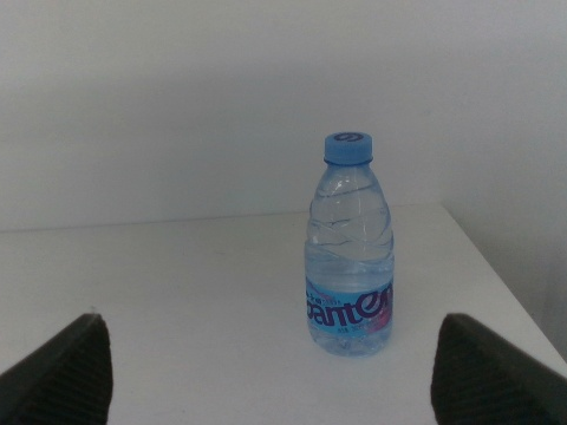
lateral move to align with the bottle at <351, 237> (m; count right as positive): 0.066
tool tip to the bottle at <351, 237> along axis (m): 0.239
